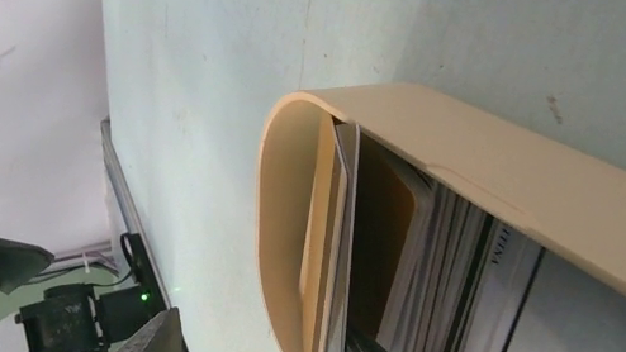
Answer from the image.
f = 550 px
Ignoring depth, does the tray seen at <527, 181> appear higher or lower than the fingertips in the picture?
higher
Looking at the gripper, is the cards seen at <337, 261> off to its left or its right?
right
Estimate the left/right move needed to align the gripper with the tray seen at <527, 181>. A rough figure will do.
right: 5 cm
